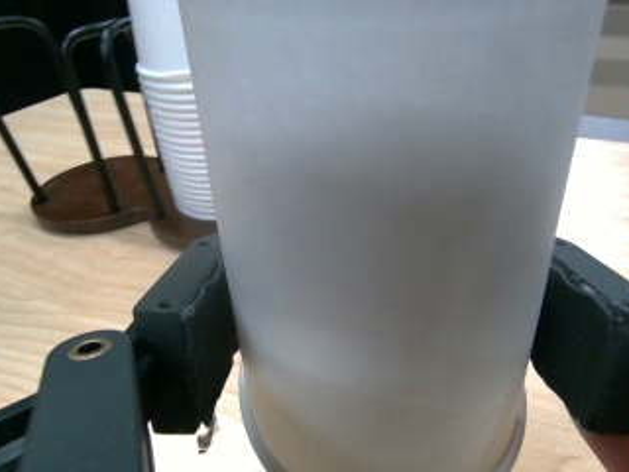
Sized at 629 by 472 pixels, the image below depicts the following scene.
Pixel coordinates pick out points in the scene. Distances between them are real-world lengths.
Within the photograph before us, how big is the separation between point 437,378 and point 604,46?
152.3 cm

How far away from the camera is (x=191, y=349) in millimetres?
70

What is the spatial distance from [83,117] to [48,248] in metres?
0.10

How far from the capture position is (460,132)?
0.152ft

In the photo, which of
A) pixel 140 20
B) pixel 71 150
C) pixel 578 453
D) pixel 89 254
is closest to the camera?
pixel 578 453

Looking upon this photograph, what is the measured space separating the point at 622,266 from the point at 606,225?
46mm

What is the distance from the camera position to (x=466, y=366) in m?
0.06

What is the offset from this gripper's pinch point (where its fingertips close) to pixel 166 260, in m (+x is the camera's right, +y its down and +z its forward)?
(-0.112, 0.010, 0.173)

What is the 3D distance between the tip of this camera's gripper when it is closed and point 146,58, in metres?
0.21

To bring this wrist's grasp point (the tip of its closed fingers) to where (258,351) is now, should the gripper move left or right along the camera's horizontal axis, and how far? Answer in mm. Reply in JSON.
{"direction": "left", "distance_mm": 26}

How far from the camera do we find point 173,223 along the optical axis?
0.30 meters

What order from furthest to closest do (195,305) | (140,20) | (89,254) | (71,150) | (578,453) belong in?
(71,150)
(89,254)
(140,20)
(578,453)
(195,305)

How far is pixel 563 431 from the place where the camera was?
0.564ft

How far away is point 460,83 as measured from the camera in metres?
0.04

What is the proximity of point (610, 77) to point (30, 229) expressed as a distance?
150.9 centimetres

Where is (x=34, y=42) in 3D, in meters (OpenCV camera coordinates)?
(-0.729, -0.506, 1.158)

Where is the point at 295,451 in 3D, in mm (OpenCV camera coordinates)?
(-3, 40, 79)

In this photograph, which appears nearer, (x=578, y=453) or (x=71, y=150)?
(x=578, y=453)

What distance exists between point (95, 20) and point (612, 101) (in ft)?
5.14

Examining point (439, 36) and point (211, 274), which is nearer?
point (439, 36)

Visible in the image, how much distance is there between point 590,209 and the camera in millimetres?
305

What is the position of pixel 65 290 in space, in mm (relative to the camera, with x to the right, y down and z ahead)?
(-149, 33, 267)

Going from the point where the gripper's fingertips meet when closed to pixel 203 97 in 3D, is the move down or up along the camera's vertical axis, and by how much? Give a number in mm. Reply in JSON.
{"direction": "up", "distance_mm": 25}

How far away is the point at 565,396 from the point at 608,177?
13.44 inches

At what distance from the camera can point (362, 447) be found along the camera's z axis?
0.232ft

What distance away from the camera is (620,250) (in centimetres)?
26.4

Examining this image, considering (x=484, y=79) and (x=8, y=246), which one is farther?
(x=8, y=246)
